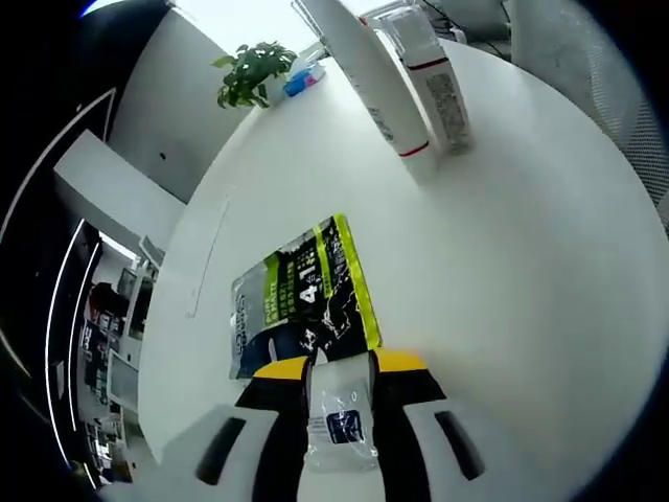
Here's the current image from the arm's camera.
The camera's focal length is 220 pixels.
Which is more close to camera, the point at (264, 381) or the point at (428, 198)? The point at (264, 381) is the nearer one.
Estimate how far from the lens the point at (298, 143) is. Maybe 346 mm.
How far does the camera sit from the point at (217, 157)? It's roughly 972 mm from the lens.
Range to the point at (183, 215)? 787 mm or so.
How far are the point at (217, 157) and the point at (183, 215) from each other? 391 mm
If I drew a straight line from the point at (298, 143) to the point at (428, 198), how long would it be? roughly 278 mm
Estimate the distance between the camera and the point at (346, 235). That's 180 mm.
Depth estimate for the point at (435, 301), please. Its depth is about 118 mm.
